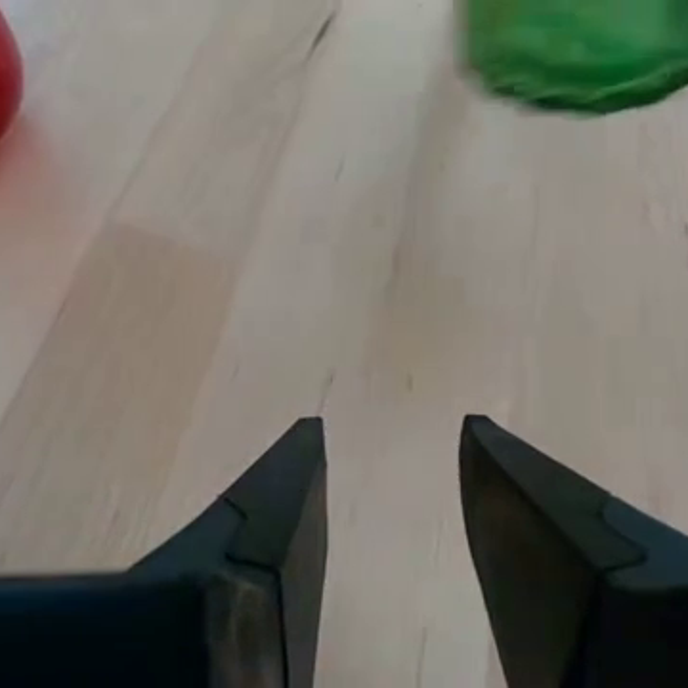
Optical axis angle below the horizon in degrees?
around 60°
